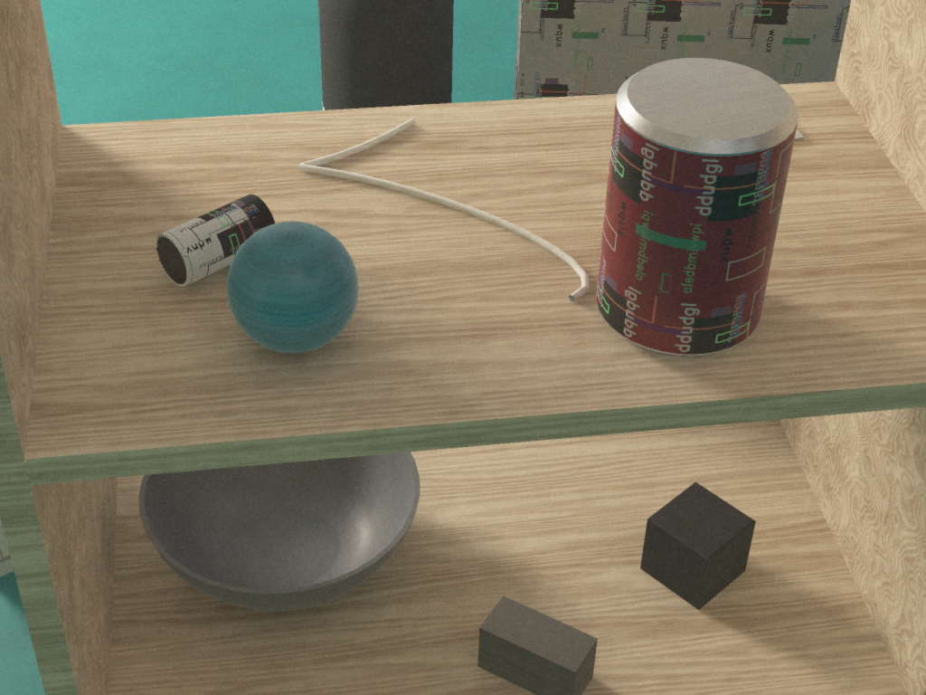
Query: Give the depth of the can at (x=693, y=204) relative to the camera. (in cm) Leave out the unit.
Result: 58.9
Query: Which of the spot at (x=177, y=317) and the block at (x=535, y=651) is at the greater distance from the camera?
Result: block at (x=535, y=651)
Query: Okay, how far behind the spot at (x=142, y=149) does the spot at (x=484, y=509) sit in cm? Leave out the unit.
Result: 14.0
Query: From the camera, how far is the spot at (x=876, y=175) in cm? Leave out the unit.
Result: 76.2
